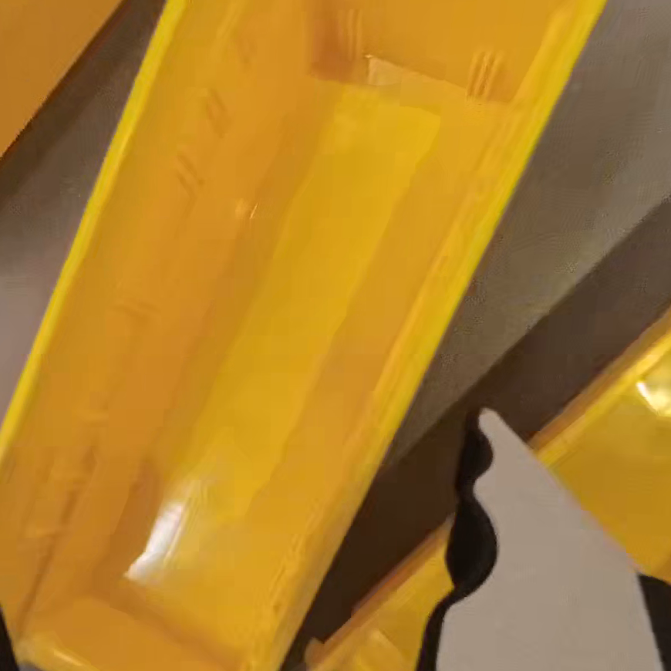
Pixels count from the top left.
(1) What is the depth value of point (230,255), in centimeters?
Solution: Somewhere near 29.0 cm.
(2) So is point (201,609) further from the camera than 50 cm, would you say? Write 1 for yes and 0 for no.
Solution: 0
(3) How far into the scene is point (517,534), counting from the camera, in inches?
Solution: 3.7 in, roughly.
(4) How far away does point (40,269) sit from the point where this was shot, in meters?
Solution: Close to 0.314 m.
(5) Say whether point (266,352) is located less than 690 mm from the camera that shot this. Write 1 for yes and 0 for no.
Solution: 1
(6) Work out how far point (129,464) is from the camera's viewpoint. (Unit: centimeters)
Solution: It's roughly 26.0 cm from the lens.
